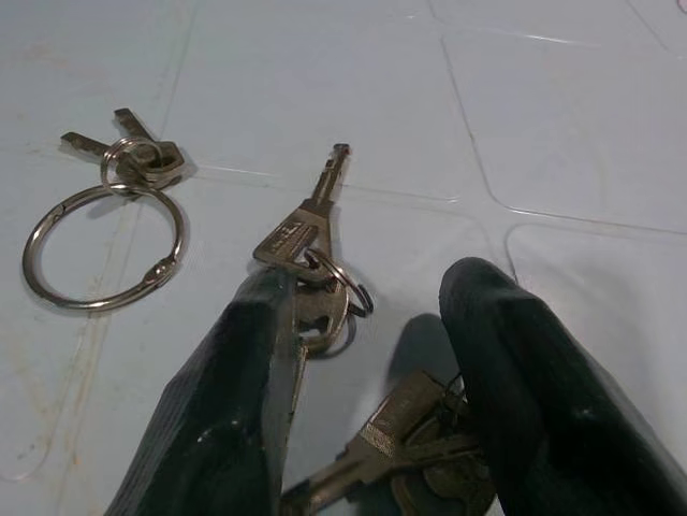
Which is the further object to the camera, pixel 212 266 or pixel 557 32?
pixel 557 32

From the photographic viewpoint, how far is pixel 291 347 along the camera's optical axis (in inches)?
3.89

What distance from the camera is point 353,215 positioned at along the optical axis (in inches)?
5.03

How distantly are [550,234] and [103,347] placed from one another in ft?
0.412

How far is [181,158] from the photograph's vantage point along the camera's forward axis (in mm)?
133

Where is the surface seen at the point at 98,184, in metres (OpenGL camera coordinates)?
(-0.072, 0.020, -0.127)

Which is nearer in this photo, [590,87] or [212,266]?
[212,266]

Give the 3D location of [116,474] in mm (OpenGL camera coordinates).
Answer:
(-45, -44, -86)

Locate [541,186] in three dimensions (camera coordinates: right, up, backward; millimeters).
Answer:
(66, 22, -143)

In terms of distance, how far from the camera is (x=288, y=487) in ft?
0.291

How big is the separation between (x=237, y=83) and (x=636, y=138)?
150mm

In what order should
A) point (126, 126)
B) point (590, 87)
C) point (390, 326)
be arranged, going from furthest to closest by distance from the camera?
1. point (590, 87)
2. point (126, 126)
3. point (390, 326)

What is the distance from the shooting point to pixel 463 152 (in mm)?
149

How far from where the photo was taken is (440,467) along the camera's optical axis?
0.090 meters

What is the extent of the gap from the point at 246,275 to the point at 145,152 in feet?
0.178

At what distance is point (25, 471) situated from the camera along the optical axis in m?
0.085

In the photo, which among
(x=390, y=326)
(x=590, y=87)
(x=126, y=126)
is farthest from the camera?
(x=590, y=87)

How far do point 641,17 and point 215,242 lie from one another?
24.0 centimetres

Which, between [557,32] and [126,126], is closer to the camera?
[126,126]

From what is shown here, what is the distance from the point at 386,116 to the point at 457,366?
0.093m

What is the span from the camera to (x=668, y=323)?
11.7 cm

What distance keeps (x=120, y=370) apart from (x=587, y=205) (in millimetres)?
143

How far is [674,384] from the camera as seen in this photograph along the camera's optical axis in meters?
0.107
